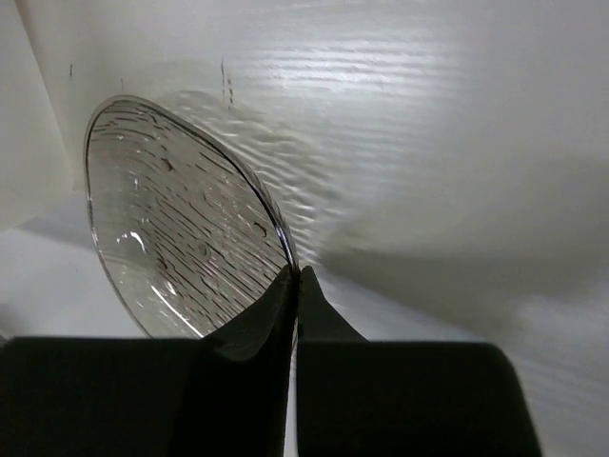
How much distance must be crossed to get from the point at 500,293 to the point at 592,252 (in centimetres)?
2.9

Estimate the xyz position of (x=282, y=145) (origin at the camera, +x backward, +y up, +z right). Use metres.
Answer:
(-0.149, 0.032, -0.012)

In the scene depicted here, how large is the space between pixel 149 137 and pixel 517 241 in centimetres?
16.6

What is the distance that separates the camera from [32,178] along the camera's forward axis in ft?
0.744

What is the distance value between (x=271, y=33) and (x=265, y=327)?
0.105 meters

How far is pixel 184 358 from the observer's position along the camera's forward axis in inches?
1.32

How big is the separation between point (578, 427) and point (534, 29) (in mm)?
125

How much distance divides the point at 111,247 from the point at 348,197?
161 mm

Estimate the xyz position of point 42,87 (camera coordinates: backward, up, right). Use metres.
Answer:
(-0.220, 0.083, -0.161)

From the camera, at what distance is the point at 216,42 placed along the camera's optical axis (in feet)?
0.490

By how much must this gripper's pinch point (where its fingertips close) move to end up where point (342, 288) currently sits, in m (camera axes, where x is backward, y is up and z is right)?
(-0.008, -0.007, 0.018)

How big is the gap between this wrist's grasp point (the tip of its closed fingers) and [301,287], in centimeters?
3.0

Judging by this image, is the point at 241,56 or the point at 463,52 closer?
the point at 463,52

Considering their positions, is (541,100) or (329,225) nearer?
(541,100)

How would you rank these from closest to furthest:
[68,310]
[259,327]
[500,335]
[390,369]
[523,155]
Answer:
[390,369], [259,327], [523,155], [500,335], [68,310]

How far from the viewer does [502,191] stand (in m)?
0.111

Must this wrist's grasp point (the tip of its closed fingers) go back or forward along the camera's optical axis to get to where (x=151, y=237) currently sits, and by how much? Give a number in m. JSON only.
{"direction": "forward", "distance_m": 0.052}

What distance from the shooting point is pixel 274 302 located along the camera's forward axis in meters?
0.103

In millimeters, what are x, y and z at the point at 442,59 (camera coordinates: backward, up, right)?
(-108, 48, 38)

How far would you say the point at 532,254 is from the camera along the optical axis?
11.3 cm

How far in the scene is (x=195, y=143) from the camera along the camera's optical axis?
16.8 centimetres

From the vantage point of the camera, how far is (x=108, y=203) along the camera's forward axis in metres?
0.214

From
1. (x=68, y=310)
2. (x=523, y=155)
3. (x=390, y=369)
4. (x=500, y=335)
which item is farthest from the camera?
(x=68, y=310)

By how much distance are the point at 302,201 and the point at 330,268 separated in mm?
31

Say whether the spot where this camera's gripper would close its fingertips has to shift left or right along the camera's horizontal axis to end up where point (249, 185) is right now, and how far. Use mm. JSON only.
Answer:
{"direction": "left", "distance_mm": 21}

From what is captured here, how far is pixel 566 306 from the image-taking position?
4.41 inches
